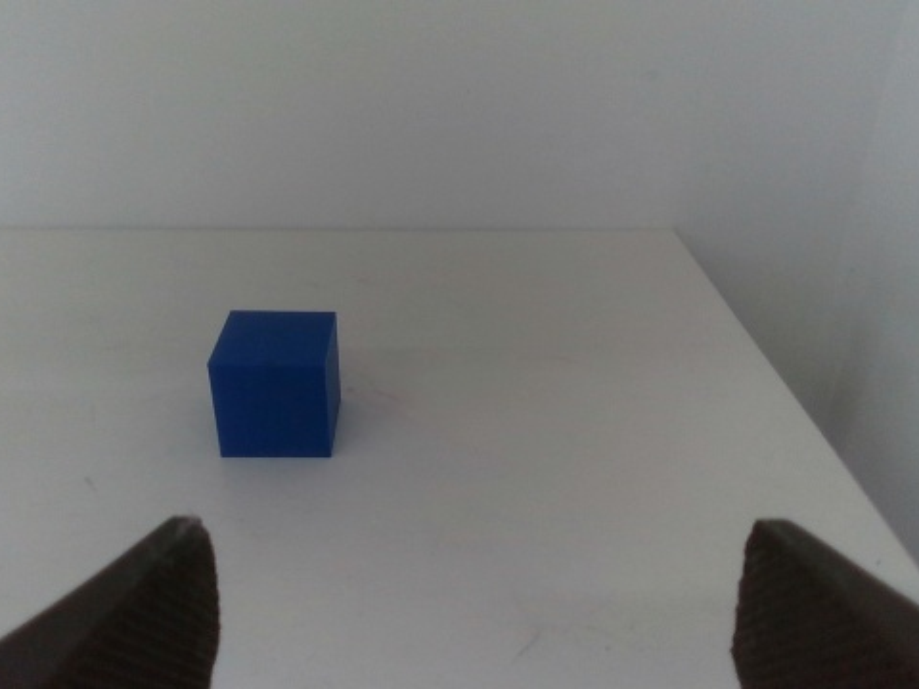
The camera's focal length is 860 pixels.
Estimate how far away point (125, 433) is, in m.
0.422
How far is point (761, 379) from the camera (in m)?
0.479
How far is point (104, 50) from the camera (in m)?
0.598
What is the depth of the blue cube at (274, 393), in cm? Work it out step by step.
Physical span ~ 7.0 cm
Edge pixels: (274, 311), (274, 456)
Apparent span = 456 - 311 = 145 px
Distance = focal length * physical span / apparent span = 860 * 7.0 / 145 = 41.5 cm
